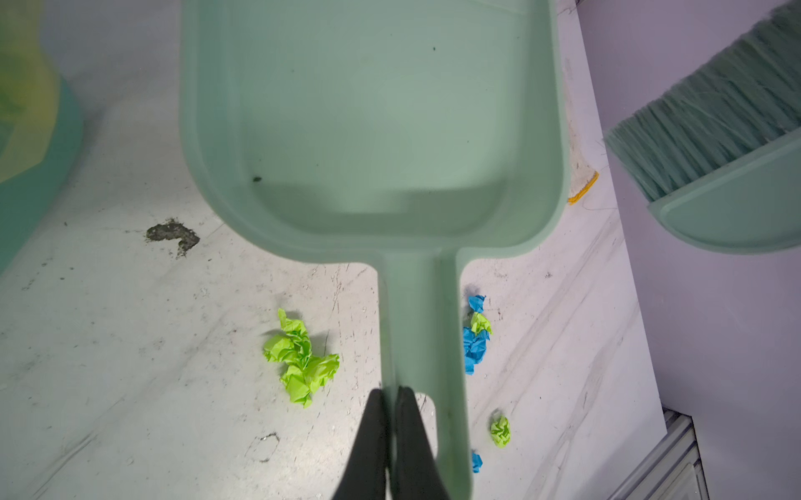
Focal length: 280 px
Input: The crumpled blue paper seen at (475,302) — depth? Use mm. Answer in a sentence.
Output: From the lens, the crumpled blue paper seen at (475,302) is about 310 millimeters away.
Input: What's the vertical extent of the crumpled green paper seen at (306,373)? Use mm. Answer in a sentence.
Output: The crumpled green paper seen at (306,373) stands 22 millimeters high.
